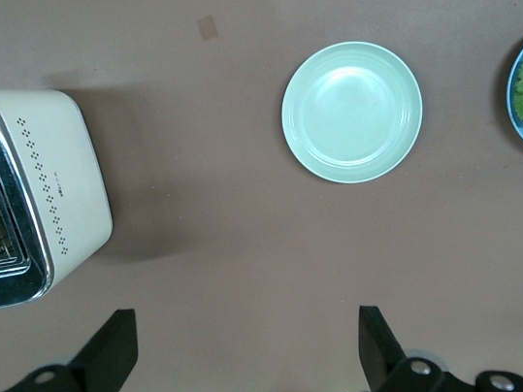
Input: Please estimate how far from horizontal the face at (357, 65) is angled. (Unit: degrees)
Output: About 10°.
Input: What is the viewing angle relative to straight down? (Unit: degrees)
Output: About 16°.
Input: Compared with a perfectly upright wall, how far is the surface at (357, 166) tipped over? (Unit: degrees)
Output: About 77°.
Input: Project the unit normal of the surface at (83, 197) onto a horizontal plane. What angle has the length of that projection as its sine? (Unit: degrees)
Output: About 90°.
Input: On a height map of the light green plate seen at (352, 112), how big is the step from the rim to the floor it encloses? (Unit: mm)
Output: About 12 mm.
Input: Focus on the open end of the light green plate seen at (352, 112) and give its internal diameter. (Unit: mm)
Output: About 184 mm.
